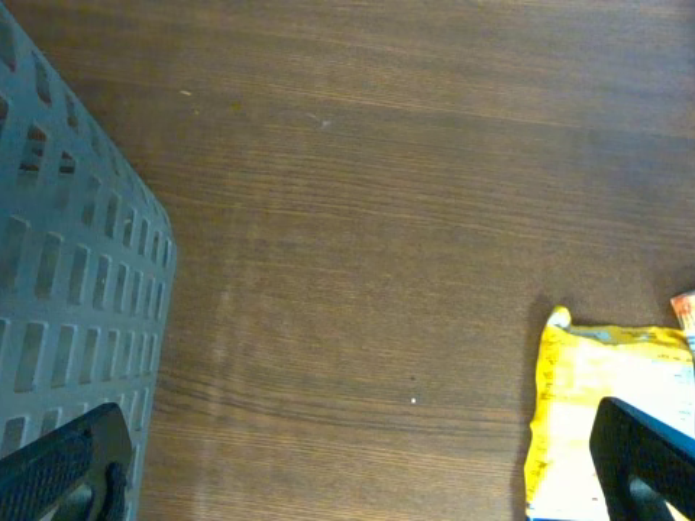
The grey crate near [38, 246] lies at roughly 19.4 cm from the camera.
Relative to the end effector, the grey crate near [38, 246] falls on the left.
